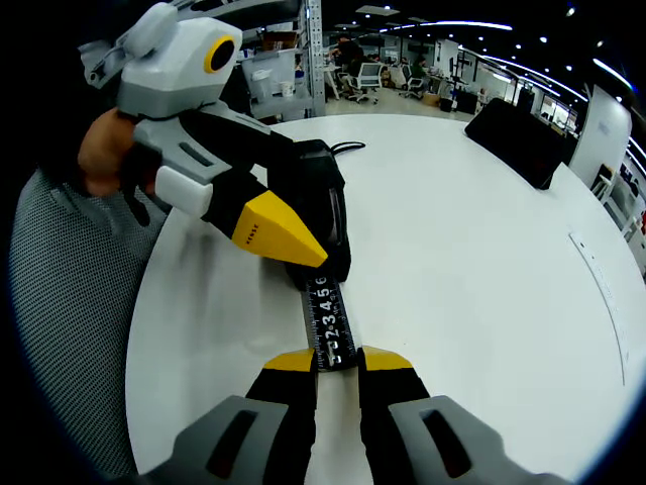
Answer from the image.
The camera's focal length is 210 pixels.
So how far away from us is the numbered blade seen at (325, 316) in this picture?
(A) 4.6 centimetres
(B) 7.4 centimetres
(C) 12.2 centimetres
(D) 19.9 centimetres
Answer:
(C) 12.2 centimetres
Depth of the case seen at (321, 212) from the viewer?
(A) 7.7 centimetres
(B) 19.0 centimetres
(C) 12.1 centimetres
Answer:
(C) 12.1 centimetres
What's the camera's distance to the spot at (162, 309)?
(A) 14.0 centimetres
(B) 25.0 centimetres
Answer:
(A) 14.0 centimetres
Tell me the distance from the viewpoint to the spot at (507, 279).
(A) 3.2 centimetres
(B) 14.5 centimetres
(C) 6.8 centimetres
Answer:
(B) 14.5 centimetres
